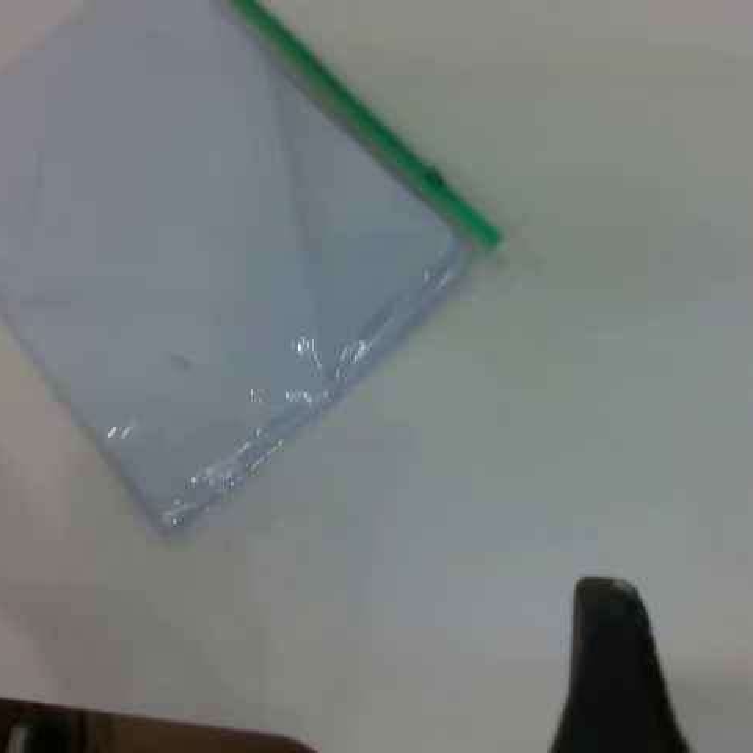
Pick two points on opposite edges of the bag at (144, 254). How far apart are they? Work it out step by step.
True size ≈ 23.1 cm
Edges: (30, 350), (345, 89)
Size in the image = √((345 − 30)² + (350 − 89)²) = 409 px
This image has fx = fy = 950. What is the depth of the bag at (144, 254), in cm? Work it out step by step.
Distance from the camera = focal length × true size / size in the image = 950 × 23.1 / 409 = 53.7 cm
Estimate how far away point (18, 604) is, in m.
0.499
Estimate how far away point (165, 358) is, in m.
0.523
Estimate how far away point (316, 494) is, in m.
0.490
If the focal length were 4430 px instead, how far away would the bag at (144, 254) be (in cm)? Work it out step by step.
Distance from the camera = focal length × true size / size in the image = 4430 × 23.1 / 409 = 250.2 cm
